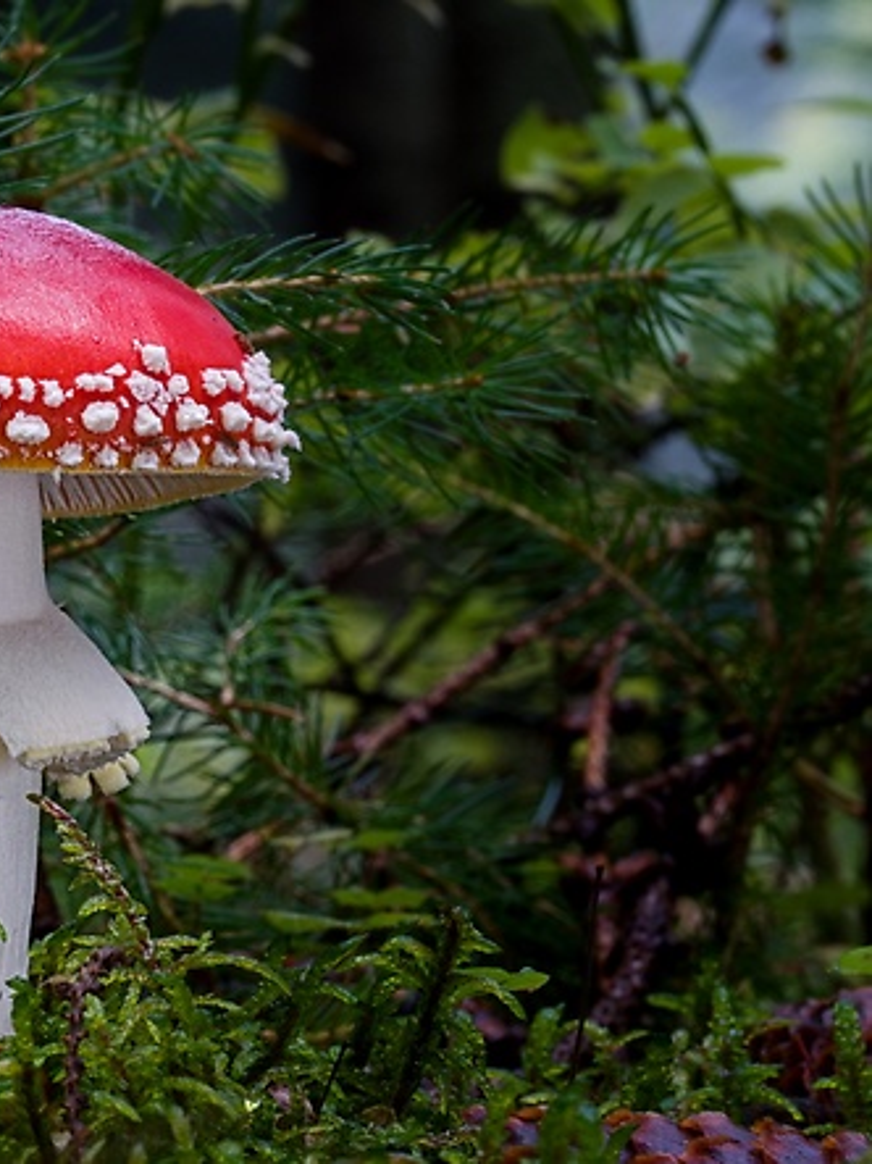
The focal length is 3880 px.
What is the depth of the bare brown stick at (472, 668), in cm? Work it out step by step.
Endpoints: (349, 755), (608, 580)
Physical size: about 6.4 cm
Size in the image = sqrt((608 - 349)^2 + (755 - 580)^2) = 313 px
Distance from the camera = focal length * physical size / size in the image = 3880 * 6.4 / 313 = 79.3 cm
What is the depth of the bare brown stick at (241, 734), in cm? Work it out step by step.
Endpoints: (124, 670), (336, 814)
Physical size: about 4.7 cm
Size in the image = sqrt((336 - 124)^2 + (814 - 670)^2) = 256 px
Distance from the camera = focal length * physical size / size in the image = 3880 * 4.7 / 256 = 71.2 cm
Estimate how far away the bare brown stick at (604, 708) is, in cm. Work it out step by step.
Endpoints: (621, 624), (594, 795)
Physical size: about 3.4 cm
Size in the image = sqrt((621 - 594)^2 + (795 - 624)^2) = 173 px
Distance from the camera = focal length * physical size / size in the image = 3880 * 3.4 / 173 = 76.3 cm
